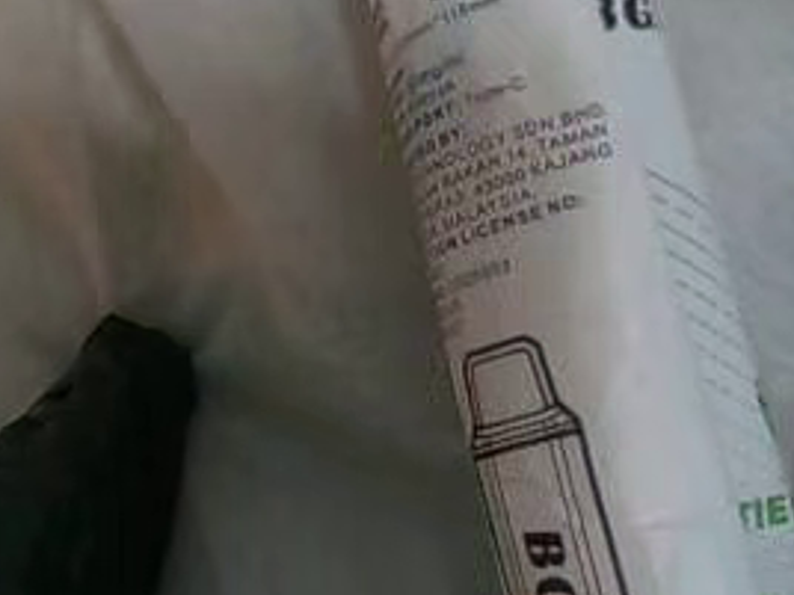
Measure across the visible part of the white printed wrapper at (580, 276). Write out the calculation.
Real size ≈ 2.0 cm
Edge pixels: (439, 311), (715, 244)
Size in pixels = √((715 - 439)² + (311 - 244)²) = 284 px
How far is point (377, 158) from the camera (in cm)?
10.2
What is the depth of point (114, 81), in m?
0.103
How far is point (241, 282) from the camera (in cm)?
9.9
